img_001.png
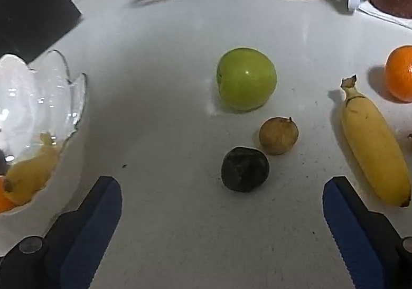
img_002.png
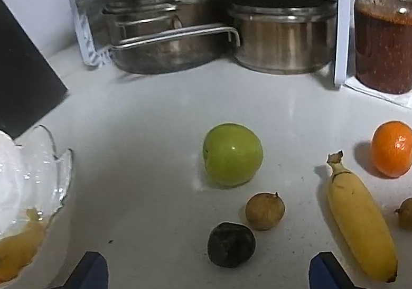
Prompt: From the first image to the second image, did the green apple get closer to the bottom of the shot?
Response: yes

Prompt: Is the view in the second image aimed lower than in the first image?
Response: no

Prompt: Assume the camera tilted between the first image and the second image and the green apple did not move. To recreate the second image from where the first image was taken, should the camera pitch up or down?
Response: up

